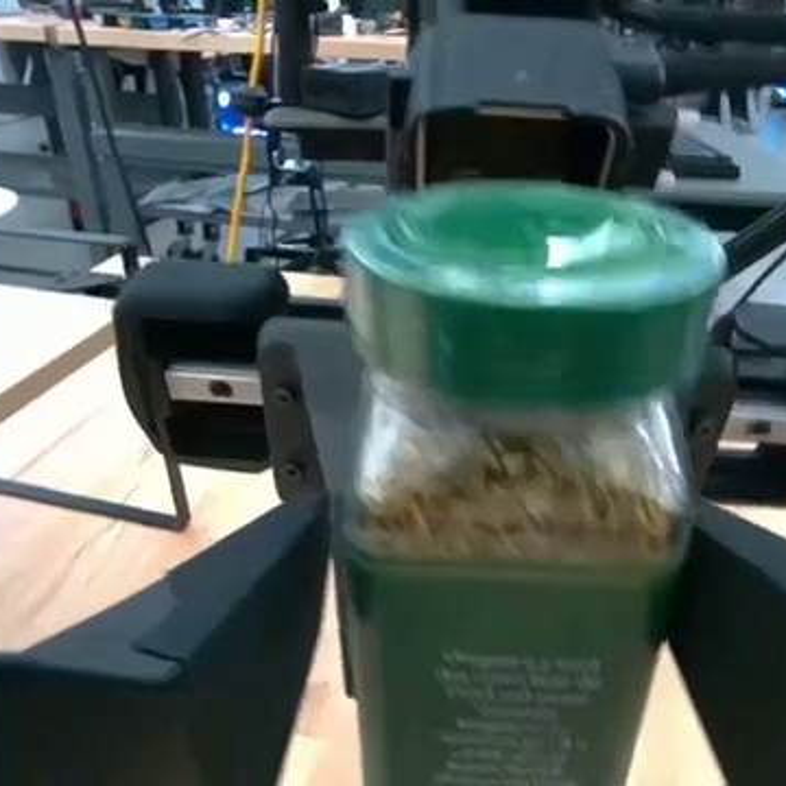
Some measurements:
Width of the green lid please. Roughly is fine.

The real width of the green lid is roughly 4 cm.

